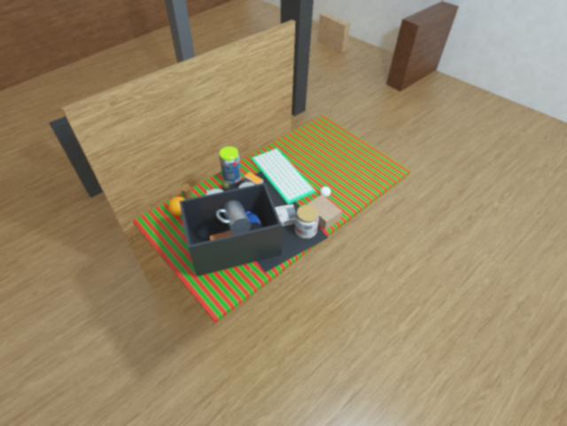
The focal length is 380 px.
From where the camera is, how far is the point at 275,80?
187.0cm

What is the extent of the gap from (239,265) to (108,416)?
1.044 meters

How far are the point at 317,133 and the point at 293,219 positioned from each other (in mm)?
563

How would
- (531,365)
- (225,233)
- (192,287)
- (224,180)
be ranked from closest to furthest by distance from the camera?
1. (192,287)
2. (225,233)
3. (224,180)
4. (531,365)

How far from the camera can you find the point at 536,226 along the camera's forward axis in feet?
8.083

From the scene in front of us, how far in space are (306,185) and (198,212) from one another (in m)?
0.457

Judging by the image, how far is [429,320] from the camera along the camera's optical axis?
2.032m

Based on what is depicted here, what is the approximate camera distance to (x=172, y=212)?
142.6 cm

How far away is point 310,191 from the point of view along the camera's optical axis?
153.1 centimetres

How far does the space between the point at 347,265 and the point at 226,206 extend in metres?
1.156

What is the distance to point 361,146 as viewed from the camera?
68.49 inches

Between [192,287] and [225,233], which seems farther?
[225,233]

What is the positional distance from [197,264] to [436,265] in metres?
1.573

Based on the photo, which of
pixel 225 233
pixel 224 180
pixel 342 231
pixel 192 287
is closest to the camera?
pixel 192 287

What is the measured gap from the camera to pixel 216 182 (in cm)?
157.6

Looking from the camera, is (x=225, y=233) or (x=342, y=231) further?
(x=342, y=231)

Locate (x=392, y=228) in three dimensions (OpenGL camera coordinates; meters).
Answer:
(0.693, -0.099, -2.431)

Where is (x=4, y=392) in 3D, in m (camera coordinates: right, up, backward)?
(-1.291, -0.831, -1.763)

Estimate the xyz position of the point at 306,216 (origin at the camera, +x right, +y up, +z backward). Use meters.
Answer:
(0.079, -0.011, -1.329)

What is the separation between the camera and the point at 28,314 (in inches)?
79.14

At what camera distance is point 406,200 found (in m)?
2.592

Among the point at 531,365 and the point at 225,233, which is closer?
the point at 225,233

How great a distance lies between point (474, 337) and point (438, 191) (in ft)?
3.440
